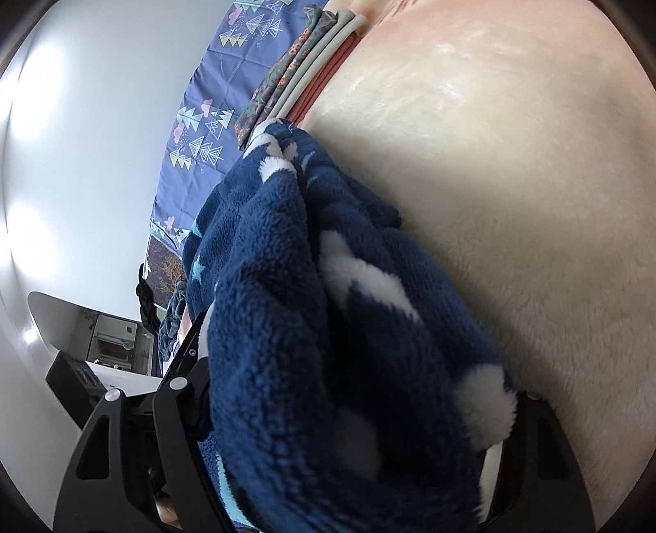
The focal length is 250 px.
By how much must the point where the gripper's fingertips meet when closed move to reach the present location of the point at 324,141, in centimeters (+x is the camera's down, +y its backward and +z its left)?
(-15.4, -8.5, 0.1)

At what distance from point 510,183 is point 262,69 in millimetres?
1033

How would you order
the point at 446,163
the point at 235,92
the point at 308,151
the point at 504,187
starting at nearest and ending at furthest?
the point at 504,187, the point at 446,163, the point at 308,151, the point at 235,92

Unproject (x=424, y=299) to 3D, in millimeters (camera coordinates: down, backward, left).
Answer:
(10, -74, -31)

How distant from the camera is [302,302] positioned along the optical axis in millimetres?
62

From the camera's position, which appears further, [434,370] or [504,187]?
[504,187]

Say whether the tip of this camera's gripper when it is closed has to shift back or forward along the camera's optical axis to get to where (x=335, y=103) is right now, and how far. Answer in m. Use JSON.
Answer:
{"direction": "forward", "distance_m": 0.089}

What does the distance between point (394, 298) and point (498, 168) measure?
80 mm

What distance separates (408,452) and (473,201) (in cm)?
10.0

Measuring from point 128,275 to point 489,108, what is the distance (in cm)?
192.3

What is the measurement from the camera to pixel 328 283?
7.4 centimetres

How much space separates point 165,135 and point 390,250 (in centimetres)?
130.7

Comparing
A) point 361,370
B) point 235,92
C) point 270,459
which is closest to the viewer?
point 270,459

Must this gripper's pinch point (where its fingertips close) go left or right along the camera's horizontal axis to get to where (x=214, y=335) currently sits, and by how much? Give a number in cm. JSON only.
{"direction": "left", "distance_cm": 2.9}

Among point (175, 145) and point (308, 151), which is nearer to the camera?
point (308, 151)

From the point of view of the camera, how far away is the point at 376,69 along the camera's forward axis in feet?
0.565

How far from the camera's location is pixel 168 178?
970 millimetres

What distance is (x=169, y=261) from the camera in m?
1.179

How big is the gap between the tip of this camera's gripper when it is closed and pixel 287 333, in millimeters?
81

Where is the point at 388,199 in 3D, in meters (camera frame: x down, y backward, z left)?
(-0.039, -0.137, -0.036)

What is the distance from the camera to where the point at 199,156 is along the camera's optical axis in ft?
2.995

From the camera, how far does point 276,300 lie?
5.9 cm

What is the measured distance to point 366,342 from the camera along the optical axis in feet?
0.202

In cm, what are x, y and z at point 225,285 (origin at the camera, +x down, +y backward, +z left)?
(0.4, -6.1, 2.5)

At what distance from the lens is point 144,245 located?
125.5 cm

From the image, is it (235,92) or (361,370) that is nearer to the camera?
(361,370)
